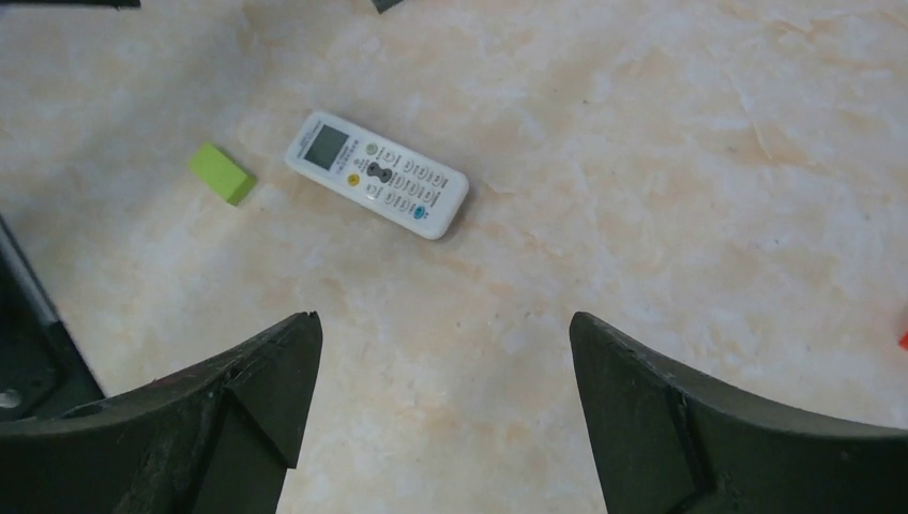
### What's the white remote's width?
0.05 metres

